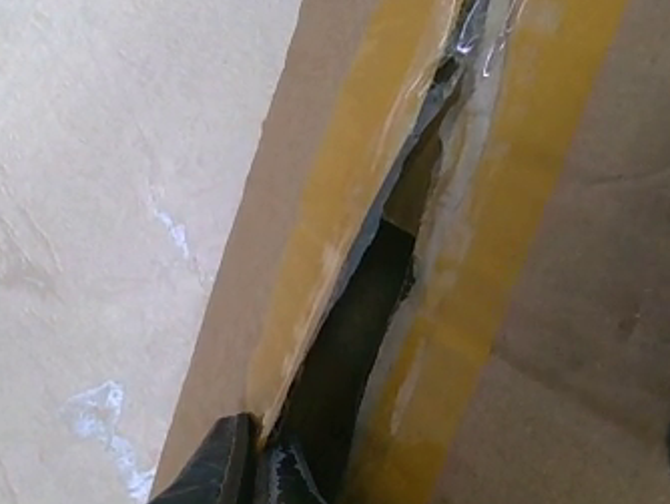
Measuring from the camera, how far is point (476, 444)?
109mm

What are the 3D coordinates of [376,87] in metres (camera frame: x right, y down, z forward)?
(0.006, -0.026, 0.128)

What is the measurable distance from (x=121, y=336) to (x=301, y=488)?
213 millimetres

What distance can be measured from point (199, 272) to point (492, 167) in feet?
0.65

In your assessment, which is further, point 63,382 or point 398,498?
point 63,382

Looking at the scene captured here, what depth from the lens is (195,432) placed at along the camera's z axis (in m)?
0.16

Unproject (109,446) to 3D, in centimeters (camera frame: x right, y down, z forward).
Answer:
(-9.1, 7.9, 30.7)

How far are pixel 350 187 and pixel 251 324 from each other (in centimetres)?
3.5

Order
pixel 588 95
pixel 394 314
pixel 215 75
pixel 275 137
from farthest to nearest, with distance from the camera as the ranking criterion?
pixel 215 75
pixel 275 137
pixel 394 314
pixel 588 95

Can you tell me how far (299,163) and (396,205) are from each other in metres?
0.03

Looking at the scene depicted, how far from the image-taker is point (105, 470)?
30.9 centimetres

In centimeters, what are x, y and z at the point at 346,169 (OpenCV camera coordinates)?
(0.2, -1.3, 13.0)

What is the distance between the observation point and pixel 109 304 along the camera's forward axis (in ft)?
0.99

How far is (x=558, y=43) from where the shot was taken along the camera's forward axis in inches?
4.17

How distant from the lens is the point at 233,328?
15.3 centimetres

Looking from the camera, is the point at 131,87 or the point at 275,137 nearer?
the point at 275,137

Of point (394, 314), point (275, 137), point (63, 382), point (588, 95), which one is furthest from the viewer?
point (63, 382)

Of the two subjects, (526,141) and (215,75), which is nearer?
(526,141)

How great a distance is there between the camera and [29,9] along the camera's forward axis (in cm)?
29.7

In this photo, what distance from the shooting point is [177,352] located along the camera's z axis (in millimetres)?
298

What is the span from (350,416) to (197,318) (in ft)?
0.57

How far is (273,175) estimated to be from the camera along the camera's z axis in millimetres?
152

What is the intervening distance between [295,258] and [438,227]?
0.03 metres
